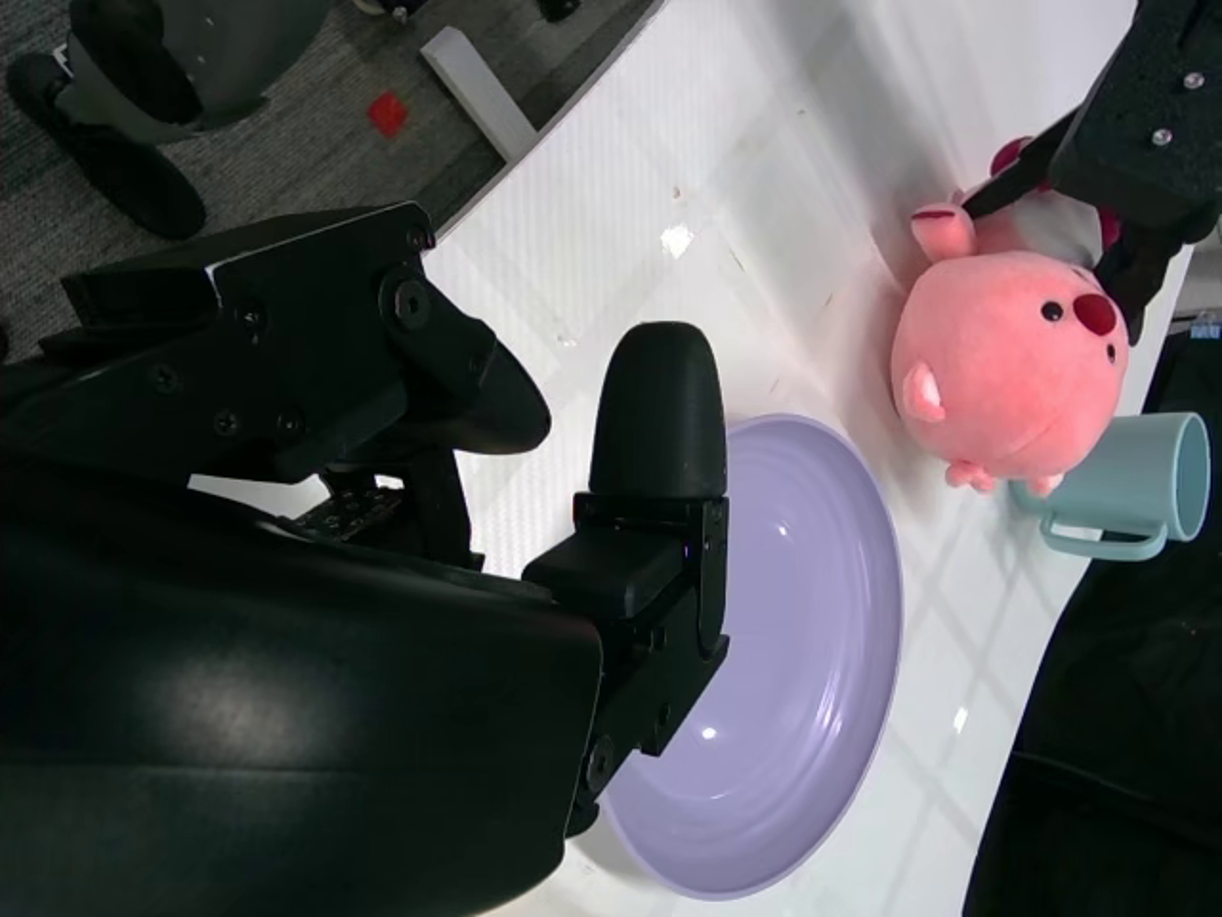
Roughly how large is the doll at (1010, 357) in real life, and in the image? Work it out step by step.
Physical size ≈ 14.1 cm
Edge pixels: (1010, 209), (1010, 476)
Size in pixels = 476 − 209 = 267 px
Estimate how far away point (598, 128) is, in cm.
29.2
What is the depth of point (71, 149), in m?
0.734
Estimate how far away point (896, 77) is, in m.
0.422
